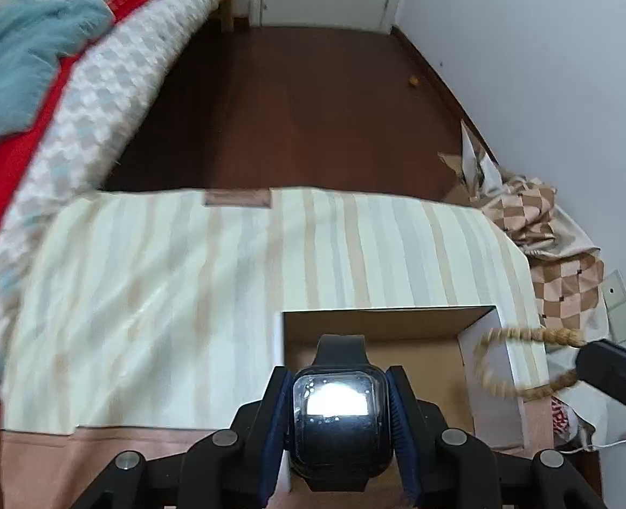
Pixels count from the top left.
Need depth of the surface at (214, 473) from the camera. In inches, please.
2.4 inches
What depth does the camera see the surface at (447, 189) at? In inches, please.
42.6 inches
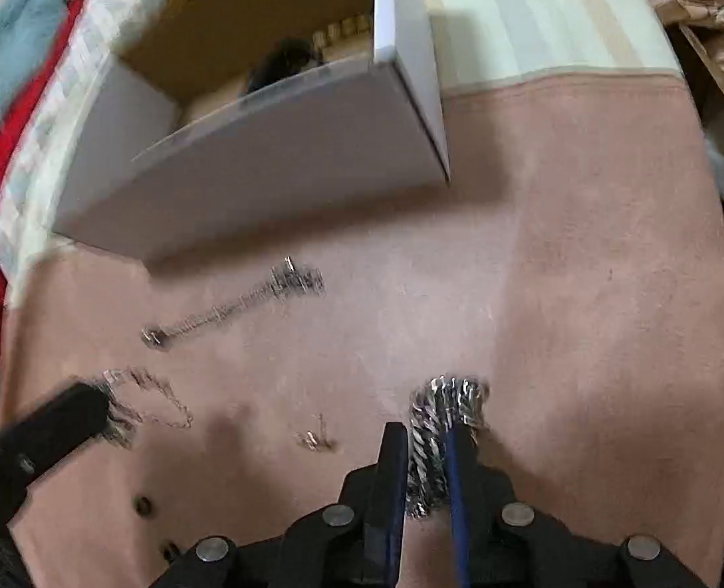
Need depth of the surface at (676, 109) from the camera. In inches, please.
4.8 inches
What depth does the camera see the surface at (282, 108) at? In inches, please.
4.3 inches
